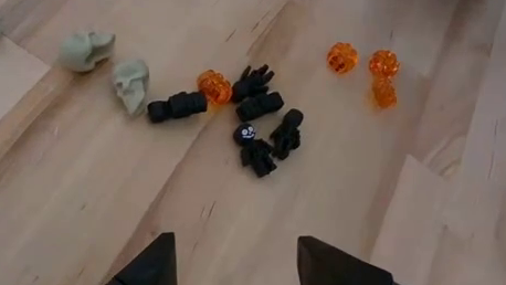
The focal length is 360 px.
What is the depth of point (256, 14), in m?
0.266
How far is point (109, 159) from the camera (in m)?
0.204
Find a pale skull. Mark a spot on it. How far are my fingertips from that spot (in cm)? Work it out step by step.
Where the fingertips would meet: pixel (255, 254), depth: about 11.0 cm
Pale skull: pixel (129, 73), depth: about 20.4 cm
Ahead = object depth - fingertip depth = 20.4 - 11.0 = 9.4 cm
Right of the fingertips: about -6.3 cm
Down from the fingertips: about -8.7 cm
Distance = sqrt(ahead^2 + right^2 + down^2) = sqrt(9.4^2 + (-6.3)^2 + (-8.7)^2) = 14.3 cm
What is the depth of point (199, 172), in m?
0.218
